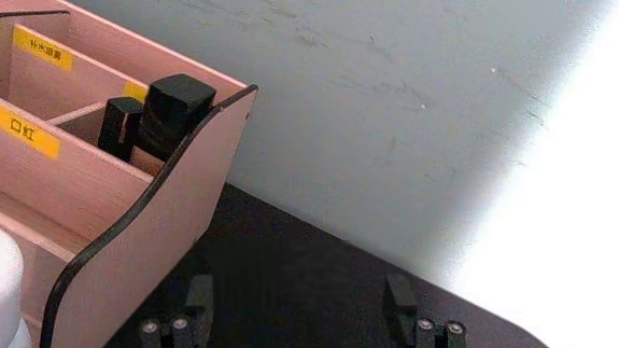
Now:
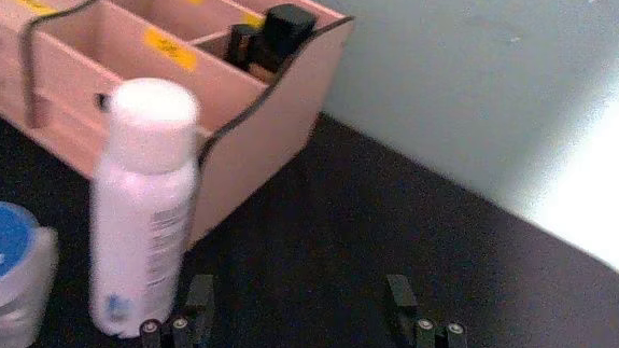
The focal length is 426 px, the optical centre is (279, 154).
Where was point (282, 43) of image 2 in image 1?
[174, 124]
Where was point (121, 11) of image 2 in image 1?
out of view
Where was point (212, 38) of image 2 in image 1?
[84, 113]
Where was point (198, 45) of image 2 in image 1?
[64, 125]
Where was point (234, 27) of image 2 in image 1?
[112, 102]
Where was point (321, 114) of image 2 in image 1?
[224, 189]
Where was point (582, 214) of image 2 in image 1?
[498, 280]
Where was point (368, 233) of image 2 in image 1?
[287, 337]
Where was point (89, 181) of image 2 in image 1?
out of view
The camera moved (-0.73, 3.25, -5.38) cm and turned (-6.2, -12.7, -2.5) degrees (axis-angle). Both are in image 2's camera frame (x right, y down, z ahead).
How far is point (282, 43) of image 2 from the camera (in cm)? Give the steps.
Same point in image 1: (174, 124)
Lens distortion: small
Corrected for the turn = (174, 124) rotated by (6.2, 12.7, 2.5) degrees = (272, 76)
Disparity in y = 76 - 43 = 33 px
Pixels from centre = 76 - 154 = -78 px
Depth = (focal length * move down - pixels from centre * move ahead) / disparity = (426 * 3.25 - (-78) * (-5.38)) / 33 = (1384.5 - 419.64) / 33 = 964.86 / 33 = 29.2 cm
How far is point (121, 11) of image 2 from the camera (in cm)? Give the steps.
Same point in image 1: out of view, so can't triangulate
Estimated depth ≈ 32.3 cm
